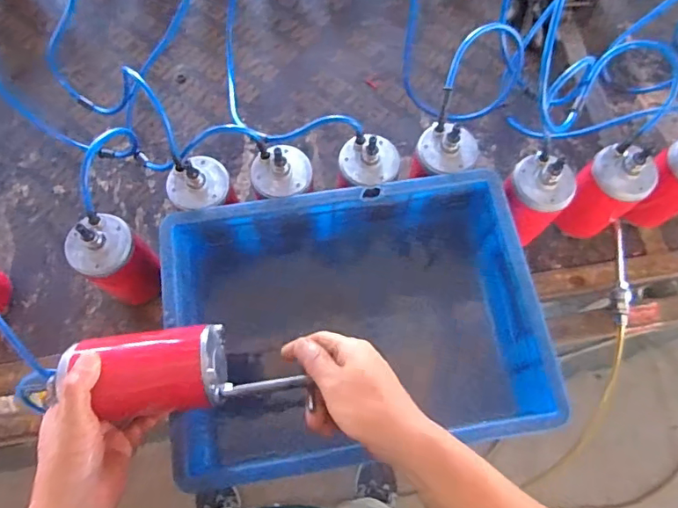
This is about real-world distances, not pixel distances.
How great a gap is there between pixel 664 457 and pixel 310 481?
91.3 centimetres

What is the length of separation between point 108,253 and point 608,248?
655 millimetres

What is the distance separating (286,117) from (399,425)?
1.731 feet

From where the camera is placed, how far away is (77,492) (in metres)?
0.408

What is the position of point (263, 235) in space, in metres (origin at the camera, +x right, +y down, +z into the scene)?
(-0.096, -0.023, 0.642)

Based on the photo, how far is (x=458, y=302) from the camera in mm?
917

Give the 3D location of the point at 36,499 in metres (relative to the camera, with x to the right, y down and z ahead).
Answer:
(-0.244, 0.198, 0.405)

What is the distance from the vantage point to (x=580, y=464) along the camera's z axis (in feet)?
4.391

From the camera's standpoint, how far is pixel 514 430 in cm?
52.1

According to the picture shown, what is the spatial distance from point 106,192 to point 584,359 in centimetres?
130.3

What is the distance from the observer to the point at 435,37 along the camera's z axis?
0.842 metres

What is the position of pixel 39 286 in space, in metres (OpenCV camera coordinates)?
(-0.411, 0.044, 0.688)

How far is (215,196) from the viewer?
1.939 ft

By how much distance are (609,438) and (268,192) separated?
1238 mm

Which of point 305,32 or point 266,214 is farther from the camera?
point 305,32

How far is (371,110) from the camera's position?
792mm

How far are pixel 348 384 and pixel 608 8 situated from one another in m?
0.818

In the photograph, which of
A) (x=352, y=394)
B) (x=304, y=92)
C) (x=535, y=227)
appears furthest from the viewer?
(x=304, y=92)

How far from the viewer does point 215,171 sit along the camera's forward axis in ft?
1.965

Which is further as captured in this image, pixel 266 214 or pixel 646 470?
pixel 646 470

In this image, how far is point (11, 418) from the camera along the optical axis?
0.623 m

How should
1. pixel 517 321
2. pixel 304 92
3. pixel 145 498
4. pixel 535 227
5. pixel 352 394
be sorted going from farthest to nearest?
pixel 145 498
pixel 304 92
pixel 535 227
pixel 517 321
pixel 352 394

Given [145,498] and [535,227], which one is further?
[145,498]
